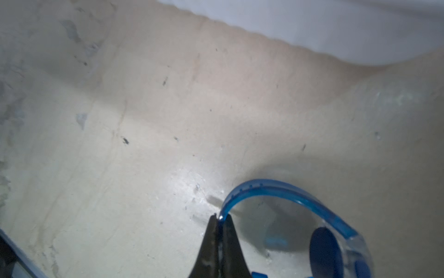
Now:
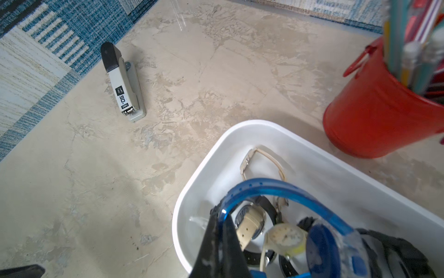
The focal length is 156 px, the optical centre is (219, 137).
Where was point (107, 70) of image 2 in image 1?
out of view
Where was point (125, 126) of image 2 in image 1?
out of view
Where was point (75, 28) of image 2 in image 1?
out of view
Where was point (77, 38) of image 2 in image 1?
out of view
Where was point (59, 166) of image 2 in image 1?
out of view
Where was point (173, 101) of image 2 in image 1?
out of view
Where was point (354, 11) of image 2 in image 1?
out of view
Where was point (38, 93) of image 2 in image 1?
out of view
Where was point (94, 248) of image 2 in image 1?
[43, 86]
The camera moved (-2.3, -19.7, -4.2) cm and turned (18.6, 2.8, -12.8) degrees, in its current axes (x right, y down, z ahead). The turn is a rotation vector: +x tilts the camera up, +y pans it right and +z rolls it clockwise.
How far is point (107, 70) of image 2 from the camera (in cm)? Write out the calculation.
In image 1: out of view, so can't triangulate
Depth ~ 29.2 cm
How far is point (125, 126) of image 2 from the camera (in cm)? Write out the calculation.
In image 1: out of view, so can't triangulate
Depth ~ 30.4 cm
